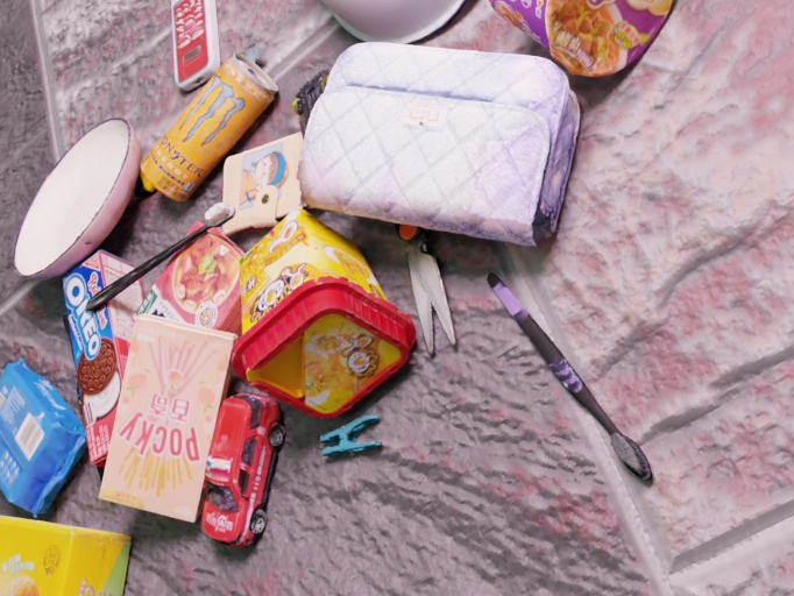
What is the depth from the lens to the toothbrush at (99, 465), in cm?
102.5
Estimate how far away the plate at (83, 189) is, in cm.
110.4
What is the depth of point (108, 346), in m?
0.967
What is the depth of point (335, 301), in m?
0.765
